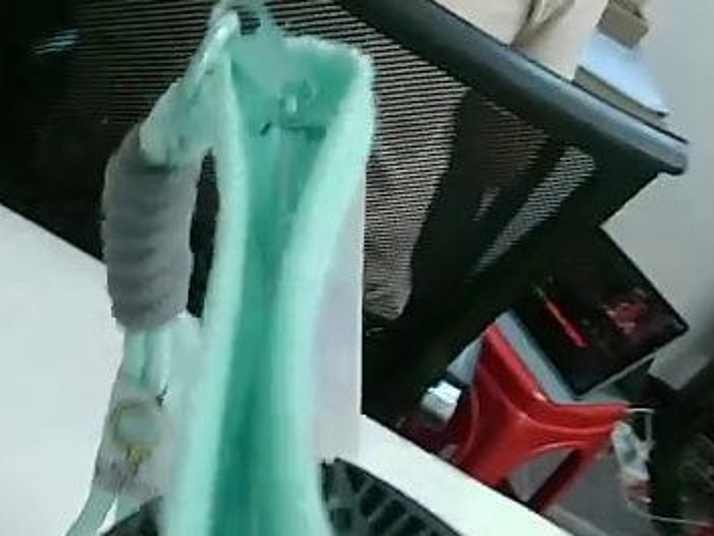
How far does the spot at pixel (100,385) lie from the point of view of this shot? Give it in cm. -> 43.4 centimeters
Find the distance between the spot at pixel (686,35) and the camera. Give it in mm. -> 1879 millimeters
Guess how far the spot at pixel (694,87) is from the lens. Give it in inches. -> 75.3 inches
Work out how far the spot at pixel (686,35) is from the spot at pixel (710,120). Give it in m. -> 0.178 meters
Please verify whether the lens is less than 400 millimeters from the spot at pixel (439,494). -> No
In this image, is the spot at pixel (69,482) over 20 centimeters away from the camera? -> Yes
